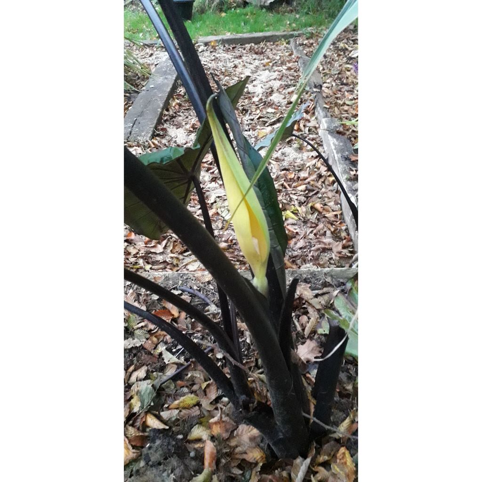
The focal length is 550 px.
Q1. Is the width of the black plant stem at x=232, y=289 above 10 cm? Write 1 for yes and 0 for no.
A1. 0

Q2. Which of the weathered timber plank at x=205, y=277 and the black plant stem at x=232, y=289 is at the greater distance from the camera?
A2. the weathered timber plank

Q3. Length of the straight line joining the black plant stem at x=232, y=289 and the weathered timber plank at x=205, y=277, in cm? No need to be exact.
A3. 107 cm

